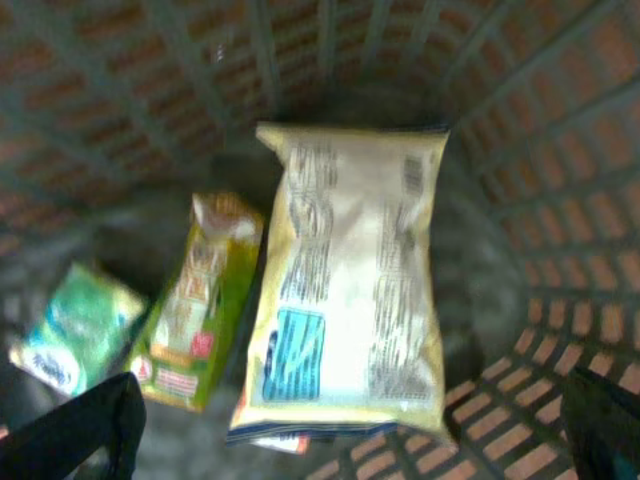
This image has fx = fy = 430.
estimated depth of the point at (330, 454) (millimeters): 314
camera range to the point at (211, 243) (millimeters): 277
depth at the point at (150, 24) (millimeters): 172
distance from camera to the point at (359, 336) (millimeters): 236
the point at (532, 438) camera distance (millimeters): 224
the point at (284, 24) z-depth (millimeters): 213
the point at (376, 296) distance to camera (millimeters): 239
